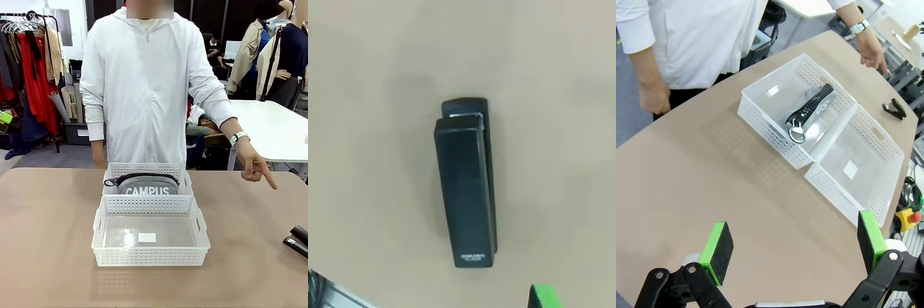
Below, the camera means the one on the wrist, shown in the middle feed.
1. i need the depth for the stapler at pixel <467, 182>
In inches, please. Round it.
Roughly 10 in
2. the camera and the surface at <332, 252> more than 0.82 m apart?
Nope
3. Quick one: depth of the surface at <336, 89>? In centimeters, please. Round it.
Roughly 29 cm
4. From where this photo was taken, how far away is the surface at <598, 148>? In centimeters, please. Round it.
Roughly 28 cm
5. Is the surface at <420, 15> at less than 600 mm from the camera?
Yep
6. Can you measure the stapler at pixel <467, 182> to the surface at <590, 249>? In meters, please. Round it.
Roughly 0.12 m
